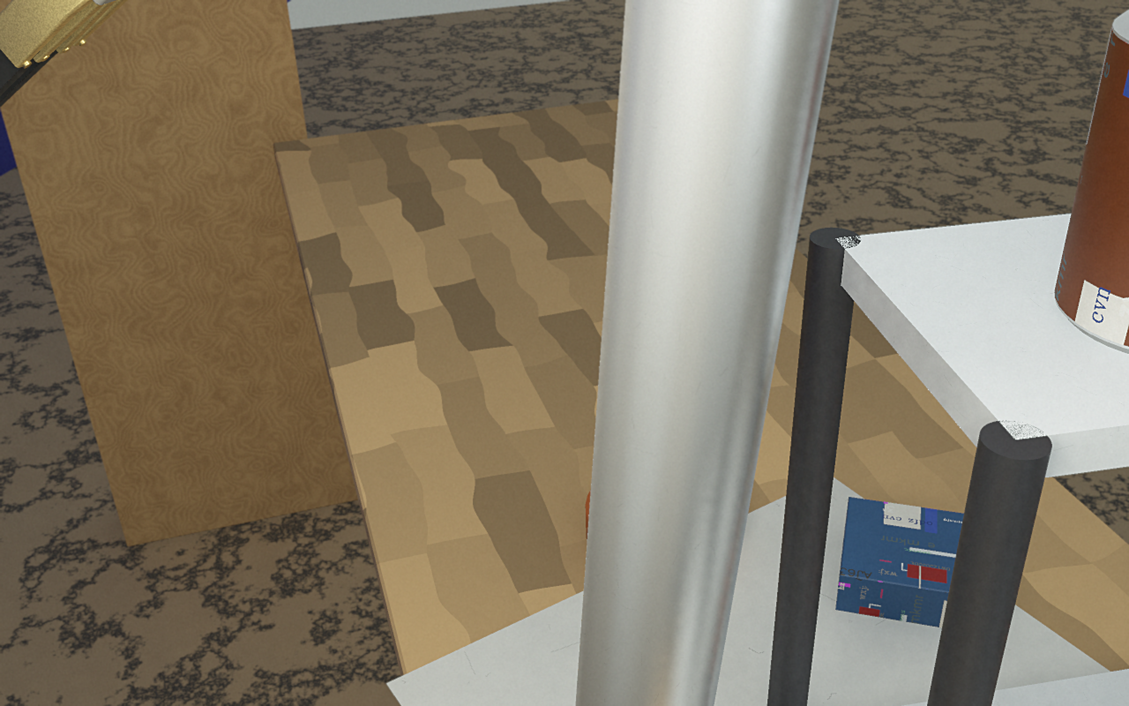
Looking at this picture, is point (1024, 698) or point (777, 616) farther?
point (1024, 698)

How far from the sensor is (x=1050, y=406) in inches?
14.91

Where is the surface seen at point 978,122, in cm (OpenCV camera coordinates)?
(125.2, -69.7, 346.0)

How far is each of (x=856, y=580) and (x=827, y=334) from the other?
0.283 metres

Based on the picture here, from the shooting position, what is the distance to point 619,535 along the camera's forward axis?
12.96 inches

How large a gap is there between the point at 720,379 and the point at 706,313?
21 millimetres

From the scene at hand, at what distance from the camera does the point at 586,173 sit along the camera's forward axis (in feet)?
4.626

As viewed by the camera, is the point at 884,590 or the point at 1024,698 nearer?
the point at 1024,698

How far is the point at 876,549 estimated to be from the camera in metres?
0.753

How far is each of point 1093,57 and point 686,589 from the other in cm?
420.8

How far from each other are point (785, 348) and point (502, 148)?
59.3 centimetres

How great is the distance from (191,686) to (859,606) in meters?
1.164

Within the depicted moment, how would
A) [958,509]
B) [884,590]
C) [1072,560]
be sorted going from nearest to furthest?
[884,590] < [1072,560] < [958,509]

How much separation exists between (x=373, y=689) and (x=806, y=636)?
1.115 meters

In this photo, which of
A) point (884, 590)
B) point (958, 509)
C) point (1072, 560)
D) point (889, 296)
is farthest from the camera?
point (958, 509)

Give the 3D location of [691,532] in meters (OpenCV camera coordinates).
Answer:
(0.036, 0.050, 0.321)

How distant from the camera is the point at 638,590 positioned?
0.336 meters

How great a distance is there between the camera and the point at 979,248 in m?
0.481

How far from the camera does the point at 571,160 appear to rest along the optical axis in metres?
1.449

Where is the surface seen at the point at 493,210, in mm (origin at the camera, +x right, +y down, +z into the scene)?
(-82, -164, 1321)

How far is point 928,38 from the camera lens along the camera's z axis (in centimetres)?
423.3

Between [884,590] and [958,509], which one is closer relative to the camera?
[884,590]

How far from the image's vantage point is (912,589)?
0.723 m
